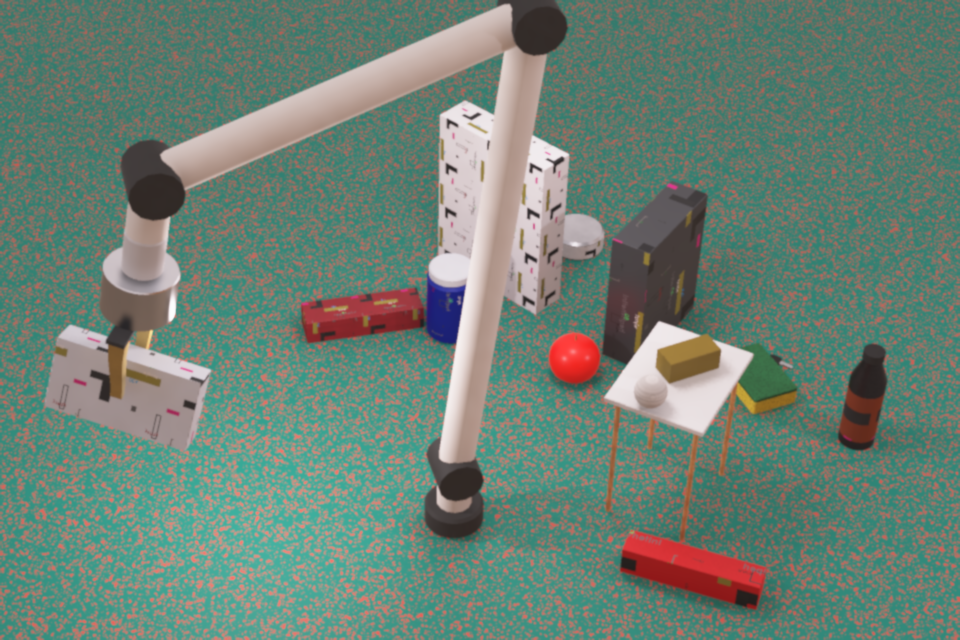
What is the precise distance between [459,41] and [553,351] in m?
0.773

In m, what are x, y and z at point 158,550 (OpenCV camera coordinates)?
(-0.419, 0.301, 2.340)

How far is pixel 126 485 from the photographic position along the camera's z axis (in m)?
2.431

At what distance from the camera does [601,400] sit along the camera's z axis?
2588mm

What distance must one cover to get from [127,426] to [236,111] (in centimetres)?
115.9

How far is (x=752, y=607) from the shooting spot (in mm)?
2285

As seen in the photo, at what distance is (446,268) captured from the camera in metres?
2.617

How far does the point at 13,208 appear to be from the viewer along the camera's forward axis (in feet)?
9.552

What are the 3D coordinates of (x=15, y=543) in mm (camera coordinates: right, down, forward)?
(-607, 292, 2343)

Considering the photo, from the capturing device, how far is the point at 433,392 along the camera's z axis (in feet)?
8.504

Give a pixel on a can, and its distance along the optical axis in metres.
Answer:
[582,237], 2.831 metres

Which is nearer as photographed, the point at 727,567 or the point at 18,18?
the point at 727,567

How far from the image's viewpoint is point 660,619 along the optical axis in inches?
89.40

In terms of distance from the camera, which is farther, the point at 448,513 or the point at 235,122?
the point at 448,513

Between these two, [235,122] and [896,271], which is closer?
[235,122]

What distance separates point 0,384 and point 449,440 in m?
0.718

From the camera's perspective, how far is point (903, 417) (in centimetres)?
257.6

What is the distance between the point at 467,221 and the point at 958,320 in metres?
0.768
